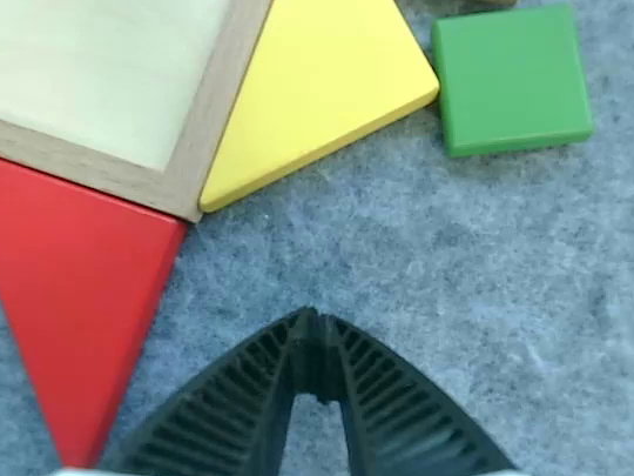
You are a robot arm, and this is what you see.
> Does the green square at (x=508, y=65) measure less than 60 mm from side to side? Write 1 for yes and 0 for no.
1
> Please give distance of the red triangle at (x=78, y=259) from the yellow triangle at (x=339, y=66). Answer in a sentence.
The 3D distance between the red triangle at (x=78, y=259) and the yellow triangle at (x=339, y=66) comes to 80 mm.
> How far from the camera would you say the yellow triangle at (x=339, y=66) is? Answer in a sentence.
From where the picture was taken, the yellow triangle at (x=339, y=66) is about 134 mm away.
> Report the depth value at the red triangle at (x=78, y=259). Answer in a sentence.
From the viewpoint of this photo, the red triangle at (x=78, y=259) is 130 mm away.
